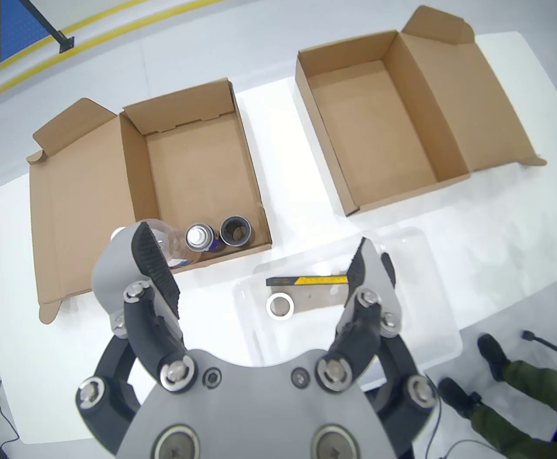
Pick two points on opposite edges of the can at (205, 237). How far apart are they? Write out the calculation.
Physical size ≈ 4.2 cm
Edge pixels: (205, 224), (205, 251)
Apparent size = 251 - 224 = 27 px
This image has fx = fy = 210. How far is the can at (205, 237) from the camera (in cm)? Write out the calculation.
Distance from the camera = focal length * physical size / apparent size = 210 * 4.2 / 27 = 32.7 cm
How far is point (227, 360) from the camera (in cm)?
38.0
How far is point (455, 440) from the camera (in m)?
0.94
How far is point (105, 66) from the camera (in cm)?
145.3
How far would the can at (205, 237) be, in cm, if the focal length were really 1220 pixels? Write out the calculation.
Distance from the camera = focal length * physical size / apparent size = 1220 * 4.2 / 27 = 189.8 cm
